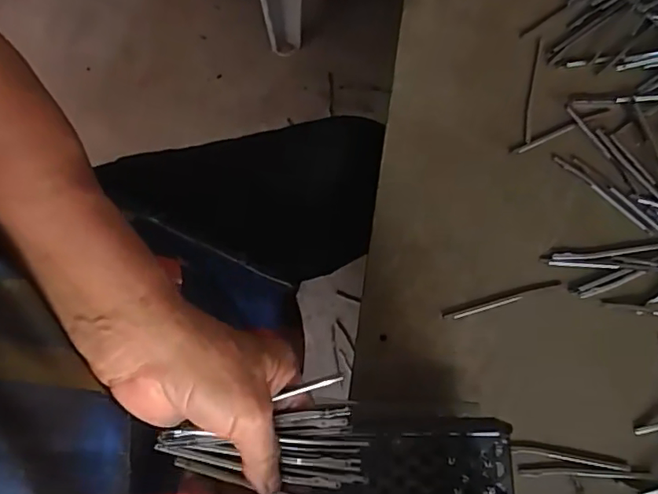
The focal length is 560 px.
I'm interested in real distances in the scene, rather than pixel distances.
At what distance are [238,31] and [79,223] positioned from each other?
0.90 m

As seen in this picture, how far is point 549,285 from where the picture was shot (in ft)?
1.55

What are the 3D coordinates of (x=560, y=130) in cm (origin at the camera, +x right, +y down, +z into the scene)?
(21.2, -10.6, 50.9)

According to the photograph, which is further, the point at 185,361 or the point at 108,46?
the point at 108,46

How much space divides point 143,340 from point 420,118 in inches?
13.04

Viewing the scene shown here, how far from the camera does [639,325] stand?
46.4cm

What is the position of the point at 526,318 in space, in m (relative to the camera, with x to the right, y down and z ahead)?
(0.164, 0.059, 0.465)

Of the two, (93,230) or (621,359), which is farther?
(621,359)

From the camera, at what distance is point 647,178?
19.54 inches

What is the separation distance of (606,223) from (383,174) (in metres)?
0.20

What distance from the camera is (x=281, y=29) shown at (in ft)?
3.40

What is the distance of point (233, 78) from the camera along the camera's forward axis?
1.07m

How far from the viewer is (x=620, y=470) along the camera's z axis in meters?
0.44

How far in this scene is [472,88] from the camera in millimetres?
513

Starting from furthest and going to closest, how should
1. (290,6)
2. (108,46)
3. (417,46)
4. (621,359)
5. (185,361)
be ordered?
(108,46) → (290,6) → (417,46) → (621,359) → (185,361)

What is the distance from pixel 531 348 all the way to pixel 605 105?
23.9 centimetres

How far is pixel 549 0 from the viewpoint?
536mm

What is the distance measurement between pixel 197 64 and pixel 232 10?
12.8 cm

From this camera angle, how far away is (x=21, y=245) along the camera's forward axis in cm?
27.4

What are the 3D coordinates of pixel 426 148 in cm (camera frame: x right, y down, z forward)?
(8.6, -8.7, 49.3)

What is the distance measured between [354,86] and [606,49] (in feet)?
1.96

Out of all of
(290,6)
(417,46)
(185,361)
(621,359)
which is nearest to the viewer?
(185,361)

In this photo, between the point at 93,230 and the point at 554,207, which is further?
the point at 554,207
